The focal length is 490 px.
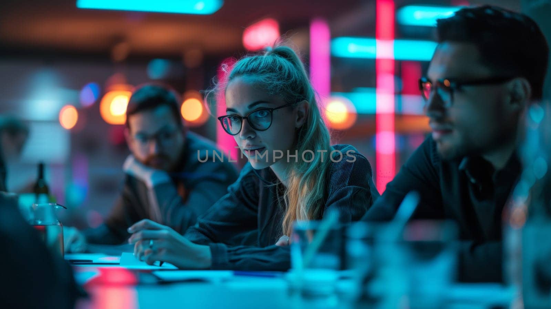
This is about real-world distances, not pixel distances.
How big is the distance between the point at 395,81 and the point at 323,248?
3912 mm

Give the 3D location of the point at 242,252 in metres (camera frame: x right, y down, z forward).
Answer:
(-0.09, 0.25, 1.26)

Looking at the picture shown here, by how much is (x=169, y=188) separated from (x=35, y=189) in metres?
0.65

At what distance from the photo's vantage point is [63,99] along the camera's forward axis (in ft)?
22.9

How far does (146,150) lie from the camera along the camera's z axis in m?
2.82

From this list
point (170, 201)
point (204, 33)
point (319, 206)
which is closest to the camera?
point (319, 206)

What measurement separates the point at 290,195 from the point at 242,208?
0.24m

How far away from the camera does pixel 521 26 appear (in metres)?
1.42

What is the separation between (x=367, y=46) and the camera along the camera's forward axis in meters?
4.80

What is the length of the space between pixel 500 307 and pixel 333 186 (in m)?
0.79

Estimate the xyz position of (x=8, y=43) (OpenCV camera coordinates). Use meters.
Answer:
(-3.49, -1.45, 6.40)

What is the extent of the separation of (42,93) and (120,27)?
2.02m

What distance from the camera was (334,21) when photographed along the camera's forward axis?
4848 mm

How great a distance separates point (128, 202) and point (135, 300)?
217 centimetres

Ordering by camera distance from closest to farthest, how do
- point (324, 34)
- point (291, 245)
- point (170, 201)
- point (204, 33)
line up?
1. point (291, 245)
2. point (170, 201)
3. point (324, 34)
4. point (204, 33)

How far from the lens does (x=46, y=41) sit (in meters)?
6.43

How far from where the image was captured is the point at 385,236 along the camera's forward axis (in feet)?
2.38

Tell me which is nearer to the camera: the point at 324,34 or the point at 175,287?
the point at 175,287

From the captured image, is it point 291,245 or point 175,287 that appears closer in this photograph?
point 175,287

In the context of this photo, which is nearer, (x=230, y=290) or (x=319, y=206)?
(x=230, y=290)

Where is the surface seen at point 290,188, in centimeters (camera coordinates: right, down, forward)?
(5, 11, 166)

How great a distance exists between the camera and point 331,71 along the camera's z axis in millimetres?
5090

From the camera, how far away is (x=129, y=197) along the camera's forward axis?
9.60 ft
